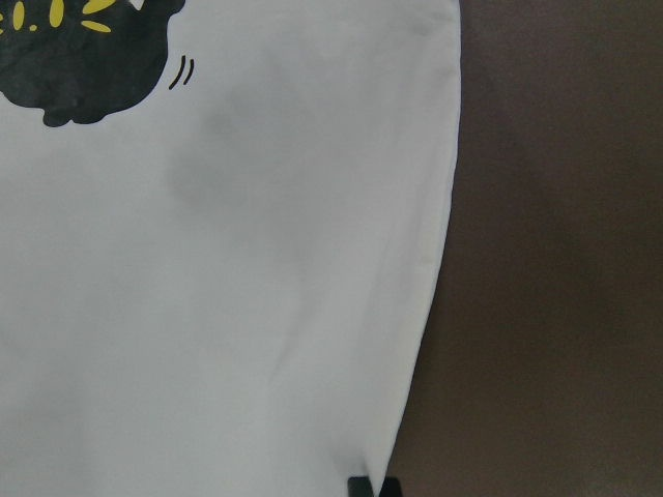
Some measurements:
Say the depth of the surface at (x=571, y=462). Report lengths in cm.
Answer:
22.4
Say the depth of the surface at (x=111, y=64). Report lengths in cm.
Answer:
28.5
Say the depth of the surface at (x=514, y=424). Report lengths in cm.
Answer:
23.1
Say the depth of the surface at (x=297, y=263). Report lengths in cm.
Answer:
25.3
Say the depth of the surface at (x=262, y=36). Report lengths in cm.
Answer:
26.2
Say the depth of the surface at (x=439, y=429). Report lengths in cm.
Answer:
23.9
